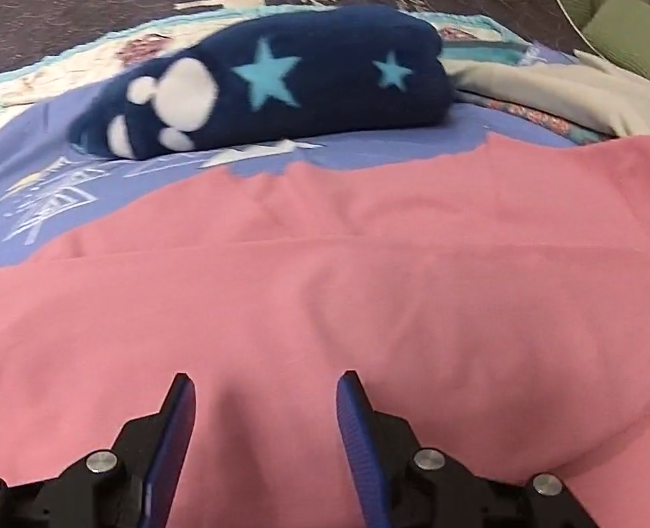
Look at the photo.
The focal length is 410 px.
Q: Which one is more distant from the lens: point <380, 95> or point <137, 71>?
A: point <137, 71>
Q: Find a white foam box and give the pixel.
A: I can't tell, because I don't see any white foam box.
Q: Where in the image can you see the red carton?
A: I can't tell, because I don't see any red carton.
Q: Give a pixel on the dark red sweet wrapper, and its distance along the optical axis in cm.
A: I can't tell, because I don't see any dark red sweet wrapper.
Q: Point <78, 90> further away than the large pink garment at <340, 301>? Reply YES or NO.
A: YES
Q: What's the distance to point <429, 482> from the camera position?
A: 7.2 cm
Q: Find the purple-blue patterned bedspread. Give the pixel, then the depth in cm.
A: <21, 194>, 31.2 cm
